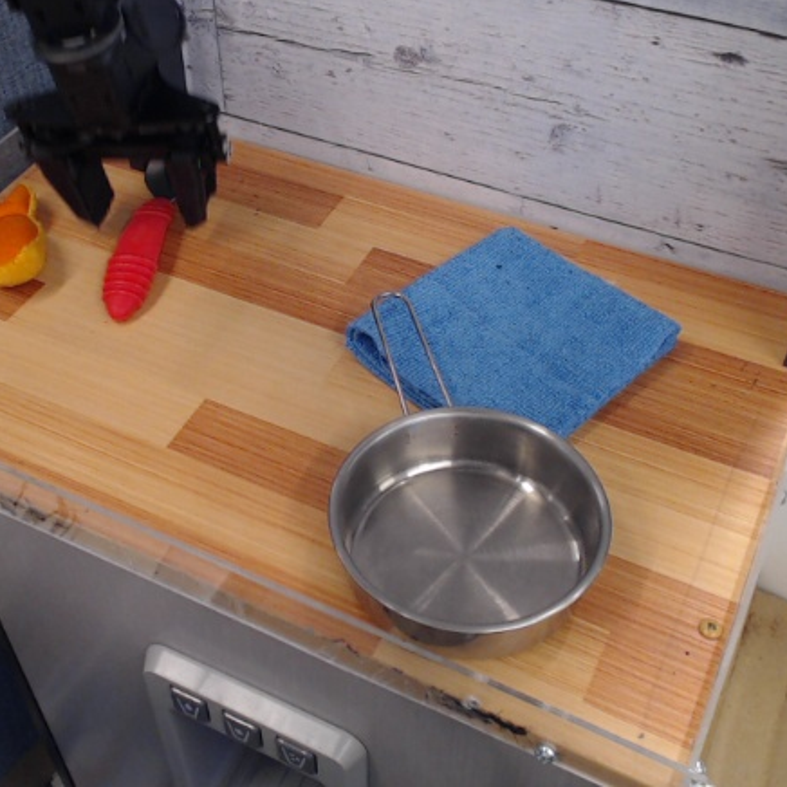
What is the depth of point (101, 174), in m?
0.549
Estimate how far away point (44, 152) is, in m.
0.507
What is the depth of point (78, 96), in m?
0.475
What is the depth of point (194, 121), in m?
0.482
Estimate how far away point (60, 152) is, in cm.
50.9
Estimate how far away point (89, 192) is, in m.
0.537
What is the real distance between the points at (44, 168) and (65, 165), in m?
0.011
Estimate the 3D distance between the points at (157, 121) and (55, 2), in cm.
7.0
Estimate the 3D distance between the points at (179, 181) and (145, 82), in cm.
4.7
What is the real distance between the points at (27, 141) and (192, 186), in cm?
8.3
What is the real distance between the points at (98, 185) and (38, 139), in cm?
4.3
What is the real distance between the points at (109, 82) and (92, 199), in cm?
8.9
